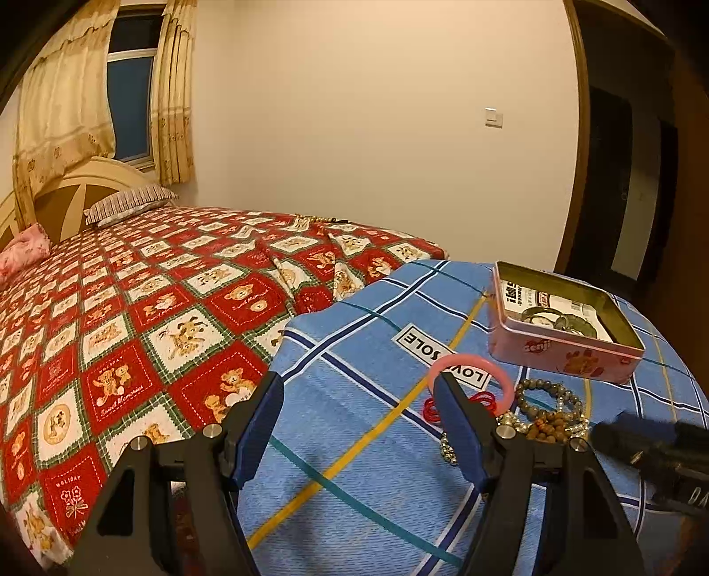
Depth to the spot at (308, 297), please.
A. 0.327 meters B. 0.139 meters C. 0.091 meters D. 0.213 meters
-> A.
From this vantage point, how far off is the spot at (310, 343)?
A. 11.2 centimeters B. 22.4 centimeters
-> B.
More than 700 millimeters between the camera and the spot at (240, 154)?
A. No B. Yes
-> B.
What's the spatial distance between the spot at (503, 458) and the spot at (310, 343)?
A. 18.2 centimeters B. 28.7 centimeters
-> A.
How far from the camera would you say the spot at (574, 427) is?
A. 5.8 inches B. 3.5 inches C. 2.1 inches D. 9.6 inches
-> A.
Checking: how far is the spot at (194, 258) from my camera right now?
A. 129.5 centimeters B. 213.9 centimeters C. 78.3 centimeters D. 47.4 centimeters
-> D.
